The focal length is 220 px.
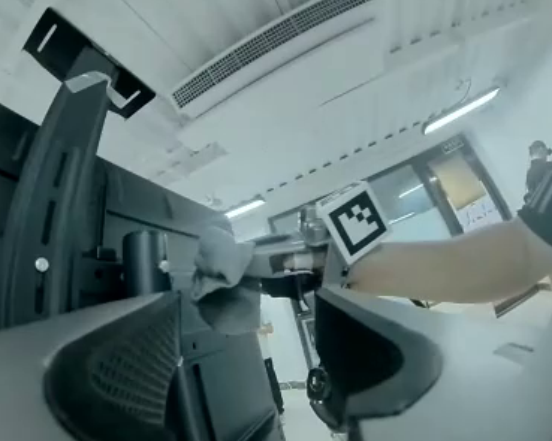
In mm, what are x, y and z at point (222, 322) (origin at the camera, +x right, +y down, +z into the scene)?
(-56, 112, 236)

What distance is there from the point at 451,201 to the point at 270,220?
2960 millimetres

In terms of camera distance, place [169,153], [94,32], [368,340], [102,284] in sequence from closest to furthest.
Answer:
[368,340]
[102,284]
[94,32]
[169,153]

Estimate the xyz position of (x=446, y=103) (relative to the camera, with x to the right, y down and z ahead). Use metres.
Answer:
(2.536, -1.575, 2.646)

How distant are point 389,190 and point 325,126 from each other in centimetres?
175.8

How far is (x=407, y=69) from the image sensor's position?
1.620m

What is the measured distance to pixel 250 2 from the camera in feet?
3.223

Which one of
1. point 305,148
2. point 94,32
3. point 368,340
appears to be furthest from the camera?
point 305,148

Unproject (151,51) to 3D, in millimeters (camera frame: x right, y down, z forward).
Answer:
(-792, -1083, 1073)

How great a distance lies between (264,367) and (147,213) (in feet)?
1.668

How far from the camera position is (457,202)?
3010 mm

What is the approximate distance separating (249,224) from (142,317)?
4.012m

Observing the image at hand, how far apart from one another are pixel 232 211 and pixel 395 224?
2.479m

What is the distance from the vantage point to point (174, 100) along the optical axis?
1238 mm

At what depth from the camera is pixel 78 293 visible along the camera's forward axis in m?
0.164

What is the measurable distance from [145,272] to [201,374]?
278 millimetres

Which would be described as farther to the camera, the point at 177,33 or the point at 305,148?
the point at 305,148

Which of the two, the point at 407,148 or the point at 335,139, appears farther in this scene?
the point at 407,148

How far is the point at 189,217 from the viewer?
0.544 metres

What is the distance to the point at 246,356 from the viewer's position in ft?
1.727

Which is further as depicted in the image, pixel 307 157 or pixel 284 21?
pixel 307 157

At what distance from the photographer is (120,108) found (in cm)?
37.5

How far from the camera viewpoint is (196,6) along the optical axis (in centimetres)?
90.9
